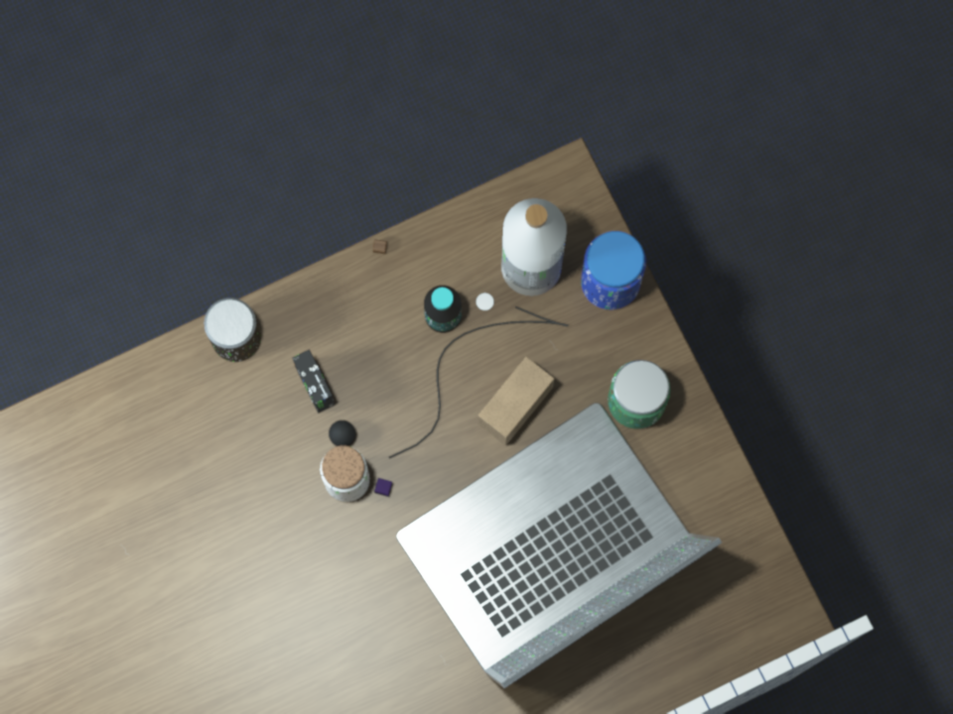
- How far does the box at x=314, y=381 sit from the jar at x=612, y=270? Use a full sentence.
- The direct distance between the jar at x=612, y=270 and the box at x=314, y=381 works out to 0.46 m.
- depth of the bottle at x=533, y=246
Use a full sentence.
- Seen from the camera, the bottle at x=533, y=246 lies at a depth of 3.62 m.
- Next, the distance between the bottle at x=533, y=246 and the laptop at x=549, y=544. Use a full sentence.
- The distance of the bottle at x=533, y=246 from the laptop at x=549, y=544 is about 0.46 m.
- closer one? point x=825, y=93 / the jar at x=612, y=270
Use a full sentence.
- Looking at point x=825, y=93 and the jar at x=612, y=270, the camera sits closer to the jar at x=612, y=270.
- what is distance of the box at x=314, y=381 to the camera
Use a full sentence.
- Along the camera's viewing axis, the box at x=314, y=381 is 3.77 m out.
